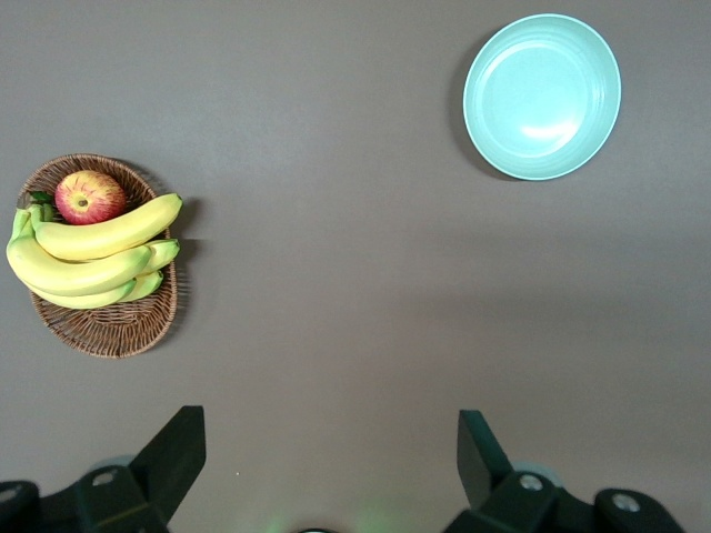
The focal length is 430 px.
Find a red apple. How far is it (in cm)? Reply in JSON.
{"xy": [90, 197], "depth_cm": 51.7}
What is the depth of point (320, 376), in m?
0.64
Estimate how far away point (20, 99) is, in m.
0.56
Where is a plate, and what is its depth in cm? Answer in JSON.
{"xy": [544, 86], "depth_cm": 55.3}
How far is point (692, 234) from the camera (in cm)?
59.7
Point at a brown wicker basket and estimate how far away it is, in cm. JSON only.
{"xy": [117, 330], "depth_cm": 61.2}
